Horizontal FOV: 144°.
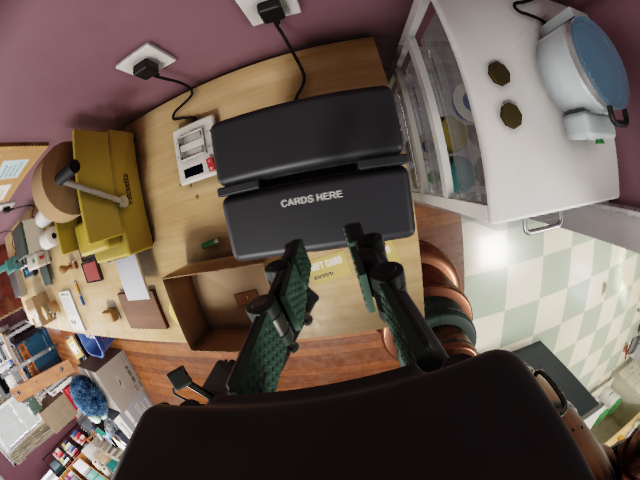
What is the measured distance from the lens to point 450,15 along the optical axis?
0.218 m

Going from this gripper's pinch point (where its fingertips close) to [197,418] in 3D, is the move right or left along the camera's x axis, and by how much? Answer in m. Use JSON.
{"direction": "left", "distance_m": 0.032}

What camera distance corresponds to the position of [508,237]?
120.0 cm

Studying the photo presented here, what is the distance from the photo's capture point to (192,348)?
1.620 feet

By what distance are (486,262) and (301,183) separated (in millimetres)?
1408

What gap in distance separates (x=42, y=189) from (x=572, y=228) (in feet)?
3.808

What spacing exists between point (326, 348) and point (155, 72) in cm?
154.0

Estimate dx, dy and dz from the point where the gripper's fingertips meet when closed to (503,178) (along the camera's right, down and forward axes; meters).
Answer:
(0.230, -0.091, 0.092)

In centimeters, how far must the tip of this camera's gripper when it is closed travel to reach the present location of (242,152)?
15.2

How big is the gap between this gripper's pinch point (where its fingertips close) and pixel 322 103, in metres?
0.155

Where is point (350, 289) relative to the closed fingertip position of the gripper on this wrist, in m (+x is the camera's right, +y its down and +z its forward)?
(0.058, 0.090, 0.348)

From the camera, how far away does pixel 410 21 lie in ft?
1.049

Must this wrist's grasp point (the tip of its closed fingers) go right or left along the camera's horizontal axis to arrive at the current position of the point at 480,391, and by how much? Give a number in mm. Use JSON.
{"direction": "right", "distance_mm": 22}

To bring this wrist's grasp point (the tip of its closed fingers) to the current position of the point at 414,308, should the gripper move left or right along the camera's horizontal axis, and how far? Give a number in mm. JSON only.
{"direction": "right", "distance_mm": 31}

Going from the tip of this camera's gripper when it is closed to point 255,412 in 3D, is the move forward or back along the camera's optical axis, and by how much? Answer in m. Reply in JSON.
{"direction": "back", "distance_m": 0.128}

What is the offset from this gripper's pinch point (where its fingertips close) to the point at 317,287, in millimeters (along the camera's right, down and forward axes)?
(-10, 86, 355)

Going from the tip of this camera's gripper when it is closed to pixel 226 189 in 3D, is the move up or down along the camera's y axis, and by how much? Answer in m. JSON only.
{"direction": "up", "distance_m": 0.066}

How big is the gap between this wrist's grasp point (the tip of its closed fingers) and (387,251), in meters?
0.345

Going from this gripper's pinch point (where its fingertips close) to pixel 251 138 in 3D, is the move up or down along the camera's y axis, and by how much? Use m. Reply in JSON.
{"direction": "up", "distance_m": 0.116}

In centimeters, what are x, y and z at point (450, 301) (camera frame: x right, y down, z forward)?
(46.4, 21.9, 81.0)
